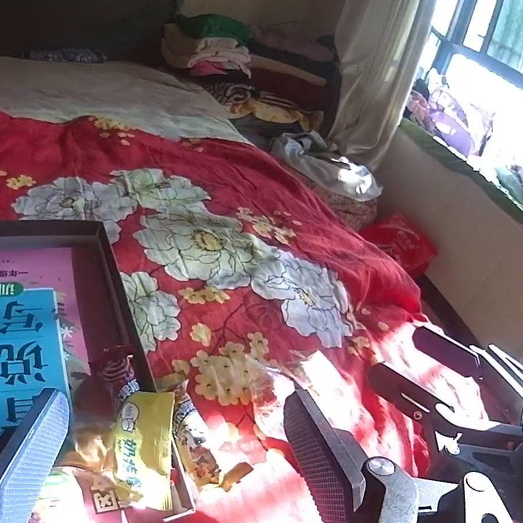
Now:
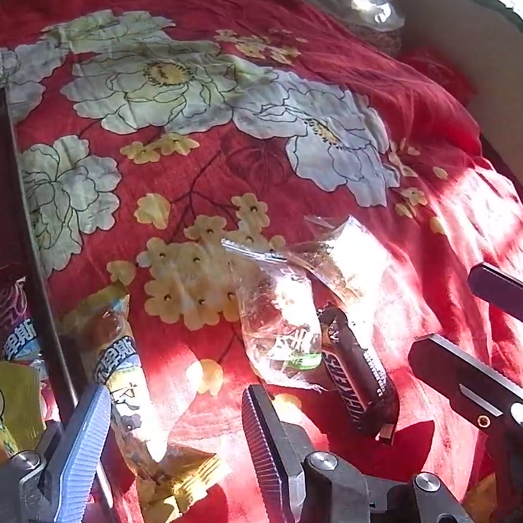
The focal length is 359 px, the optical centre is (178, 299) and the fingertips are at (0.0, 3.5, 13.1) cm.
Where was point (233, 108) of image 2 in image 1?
[250, 276]
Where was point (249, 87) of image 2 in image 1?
[261, 261]
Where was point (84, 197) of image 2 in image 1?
[156, 317]
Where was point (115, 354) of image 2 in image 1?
[184, 408]
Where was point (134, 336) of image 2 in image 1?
[192, 402]
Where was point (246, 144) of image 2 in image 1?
[258, 302]
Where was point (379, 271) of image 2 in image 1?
[333, 385]
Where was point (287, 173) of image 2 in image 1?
[280, 323]
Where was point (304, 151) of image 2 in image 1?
[292, 309]
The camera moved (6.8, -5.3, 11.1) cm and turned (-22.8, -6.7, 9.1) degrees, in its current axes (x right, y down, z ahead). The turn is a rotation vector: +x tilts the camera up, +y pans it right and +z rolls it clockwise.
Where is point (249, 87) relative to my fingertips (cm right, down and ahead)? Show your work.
Same point in image 1: (261, 261)
Lens distortion: too large to triangulate
Depth by eye ≈ 24.5 cm
Right of the camera ≈ 5.6 cm
Down from the camera ≈ -16.9 cm
Offset = (right, down, depth) − fingertips = (5.6, -16.9, 24.5) − (0.0, 3.5, 13.1) = (5.6, -20.4, 11.4) cm
Between the fingers? no
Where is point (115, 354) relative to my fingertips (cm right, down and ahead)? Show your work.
Same point in image 1: (184, 408)
Lens distortion: small
With the camera's turn undone = (184, 408) rotated by (22.8, 6.7, -9.1) degrees = (231, 257)
Shift in x = 231 − 115 = 116 px
Pixels from centre = 231 − 178 = 53 px
Depth = (focal length × move right − pixels from centre × move ahead) / shift = (359 × 6.8 − 53 × 11.1) / 116 = (2441.2 − 588.3) / 116 = 1852.9 / 116 = 16.0 cm
Right of the camera = (x − centre x) × depth / focal length = (115 − 178) × 16.0 / 359 = -2.8 cm
Down from the camera = (y − centre y) × depth / focal length = (354 − 299) × 16.0 / 359 = 2.5 cm
Offset = (right, down, depth) − fingertips = (-2.8, 2.5, 16.0) − (0.0, 3.5, 13.1) = (-2.8, -1.0, 2.9) cm
Between the fingers? no
